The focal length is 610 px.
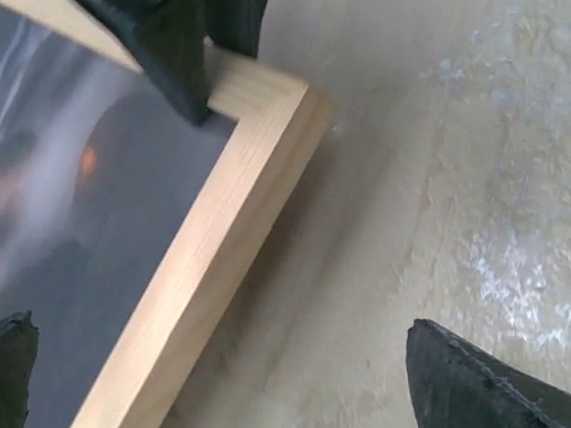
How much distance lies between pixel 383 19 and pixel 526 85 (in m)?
0.070

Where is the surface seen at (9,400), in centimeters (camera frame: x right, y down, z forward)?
(-6.0, 4.0, 12.6)

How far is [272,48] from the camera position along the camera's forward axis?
0.975 feet

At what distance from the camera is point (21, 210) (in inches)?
10.94

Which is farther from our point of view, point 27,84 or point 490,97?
point 27,84

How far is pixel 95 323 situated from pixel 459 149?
0.157m

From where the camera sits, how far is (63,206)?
260mm

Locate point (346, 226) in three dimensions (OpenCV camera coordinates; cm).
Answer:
(2.5, 0.5, 26.1)

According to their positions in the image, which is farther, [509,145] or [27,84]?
[27,84]

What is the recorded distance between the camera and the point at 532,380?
10.6 cm

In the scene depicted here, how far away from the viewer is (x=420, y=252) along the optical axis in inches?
9.62

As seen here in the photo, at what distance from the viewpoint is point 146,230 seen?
0.224 meters

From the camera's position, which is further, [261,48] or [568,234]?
[261,48]

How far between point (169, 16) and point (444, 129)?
132mm

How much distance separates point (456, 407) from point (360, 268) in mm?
140

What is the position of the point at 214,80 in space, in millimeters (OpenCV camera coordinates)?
(-25, -47, 214)

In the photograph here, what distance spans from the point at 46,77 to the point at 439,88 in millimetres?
186

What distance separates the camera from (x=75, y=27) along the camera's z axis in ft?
0.928

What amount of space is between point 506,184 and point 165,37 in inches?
5.54

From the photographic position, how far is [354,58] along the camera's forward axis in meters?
0.276

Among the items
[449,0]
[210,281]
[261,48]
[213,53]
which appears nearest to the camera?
[210,281]

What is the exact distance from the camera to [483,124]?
245 mm

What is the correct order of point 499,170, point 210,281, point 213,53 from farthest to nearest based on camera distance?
point 499,170 > point 213,53 > point 210,281
